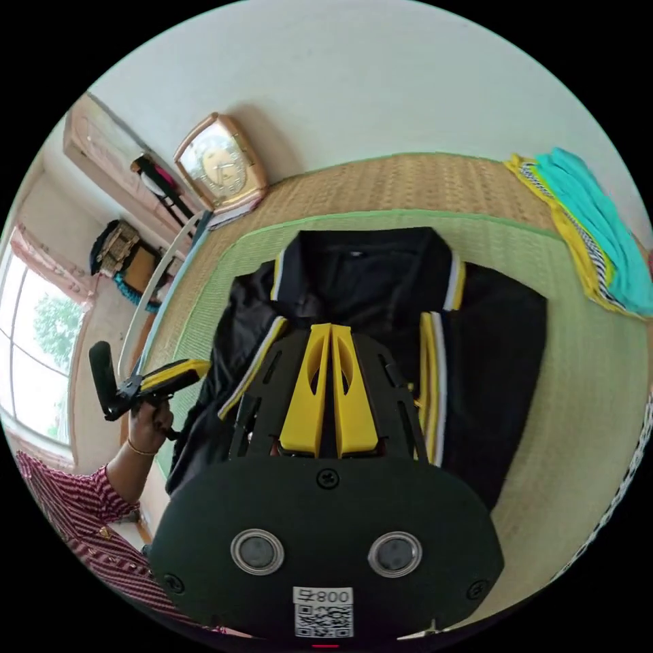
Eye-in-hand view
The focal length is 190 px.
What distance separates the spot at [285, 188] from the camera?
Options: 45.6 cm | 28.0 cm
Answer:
45.6 cm
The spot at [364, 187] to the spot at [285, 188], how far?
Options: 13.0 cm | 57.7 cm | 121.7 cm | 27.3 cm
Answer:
27.3 cm
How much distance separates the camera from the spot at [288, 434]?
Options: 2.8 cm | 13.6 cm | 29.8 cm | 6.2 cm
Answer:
6.2 cm
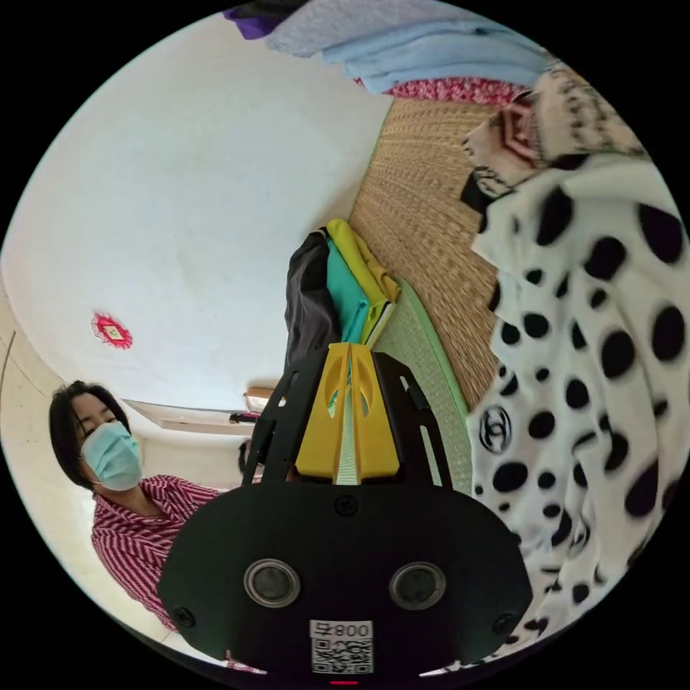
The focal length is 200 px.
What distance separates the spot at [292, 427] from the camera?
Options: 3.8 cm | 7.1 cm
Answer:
7.1 cm
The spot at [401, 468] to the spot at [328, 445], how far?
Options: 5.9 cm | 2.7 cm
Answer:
2.7 cm
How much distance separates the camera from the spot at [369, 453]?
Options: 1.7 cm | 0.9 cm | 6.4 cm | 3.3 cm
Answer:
6.4 cm
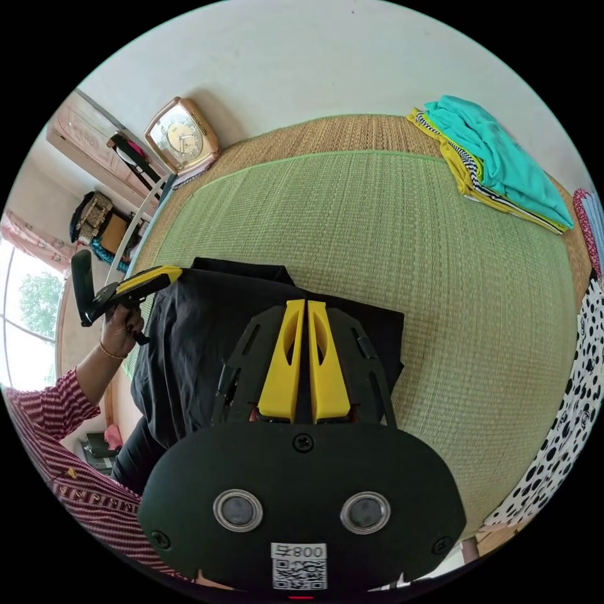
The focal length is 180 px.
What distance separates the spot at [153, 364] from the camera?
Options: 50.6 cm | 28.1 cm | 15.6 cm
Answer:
28.1 cm
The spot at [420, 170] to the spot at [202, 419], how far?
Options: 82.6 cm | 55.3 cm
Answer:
55.3 cm
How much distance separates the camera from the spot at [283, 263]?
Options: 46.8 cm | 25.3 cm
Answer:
25.3 cm
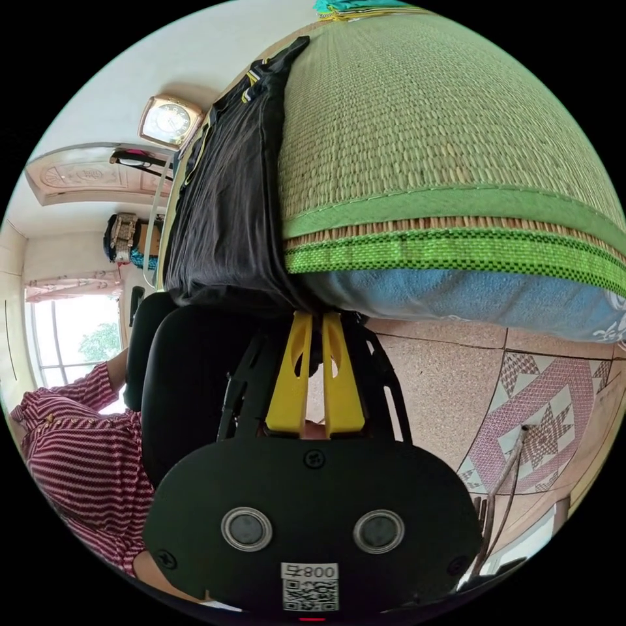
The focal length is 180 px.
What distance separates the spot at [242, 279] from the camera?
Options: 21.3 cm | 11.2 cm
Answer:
11.2 cm
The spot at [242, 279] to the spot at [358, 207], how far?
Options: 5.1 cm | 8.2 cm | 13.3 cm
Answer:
8.2 cm
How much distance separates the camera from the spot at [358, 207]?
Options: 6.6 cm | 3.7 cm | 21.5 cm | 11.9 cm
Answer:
6.6 cm
